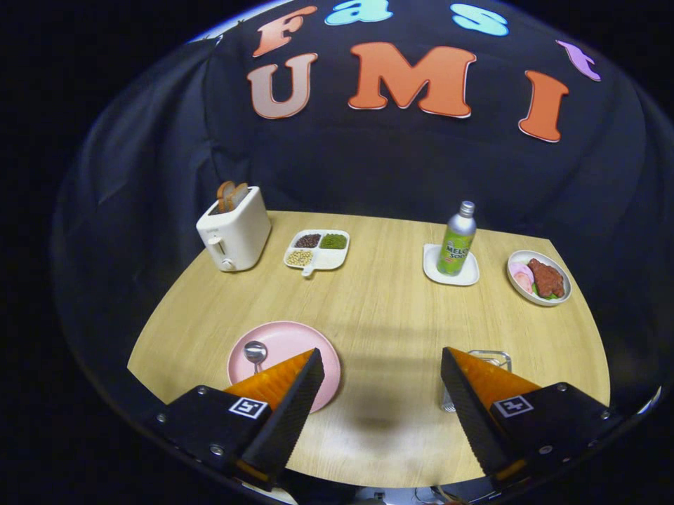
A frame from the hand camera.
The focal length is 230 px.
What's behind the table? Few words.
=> Dark cloth with colorful letters
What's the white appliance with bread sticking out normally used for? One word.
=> Toasting
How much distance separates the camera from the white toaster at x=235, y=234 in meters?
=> 0.485 meters.
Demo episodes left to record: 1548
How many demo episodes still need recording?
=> 1548 episodes
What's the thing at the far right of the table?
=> It's a pale bowl with food in it, including something reddish-brown.
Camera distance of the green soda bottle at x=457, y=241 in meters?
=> 0.399 meters.
